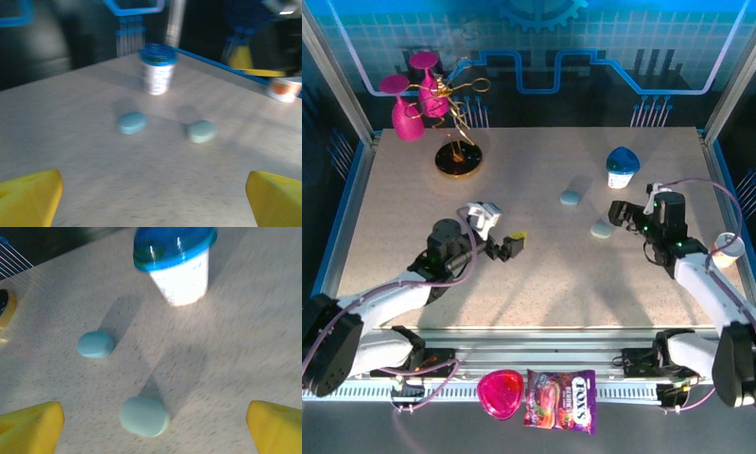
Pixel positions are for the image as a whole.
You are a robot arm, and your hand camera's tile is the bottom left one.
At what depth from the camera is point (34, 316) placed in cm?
42.2

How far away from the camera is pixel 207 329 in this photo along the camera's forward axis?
0.836ft

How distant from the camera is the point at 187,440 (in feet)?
0.678

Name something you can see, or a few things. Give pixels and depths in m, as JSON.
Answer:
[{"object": "tub", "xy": [177, 267], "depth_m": 0.209}, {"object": "counter", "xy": [245, 364], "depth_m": 0.218}, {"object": "bluer pebble", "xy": [95, 344], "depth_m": 0.283}]

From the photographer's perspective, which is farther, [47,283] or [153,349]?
[47,283]

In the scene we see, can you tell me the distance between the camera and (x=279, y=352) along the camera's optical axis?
0.211 m

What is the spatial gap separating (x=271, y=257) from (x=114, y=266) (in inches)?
11.24

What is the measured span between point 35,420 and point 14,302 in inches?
20.52

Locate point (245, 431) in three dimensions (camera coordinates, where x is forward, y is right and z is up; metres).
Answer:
(0.191, 0.098, -0.093)

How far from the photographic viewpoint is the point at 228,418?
201 mm

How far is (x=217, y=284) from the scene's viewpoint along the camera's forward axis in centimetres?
28.1

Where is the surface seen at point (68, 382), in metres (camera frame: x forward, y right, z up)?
(0.304, -0.136, -0.066)

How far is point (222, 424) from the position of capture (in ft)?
0.660

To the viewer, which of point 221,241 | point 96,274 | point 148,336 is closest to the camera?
point 148,336

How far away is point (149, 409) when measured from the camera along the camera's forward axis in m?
0.213

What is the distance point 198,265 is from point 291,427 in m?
0.194

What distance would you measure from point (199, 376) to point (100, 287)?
0.271 meters

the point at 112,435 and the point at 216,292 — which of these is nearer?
the point at 112,435
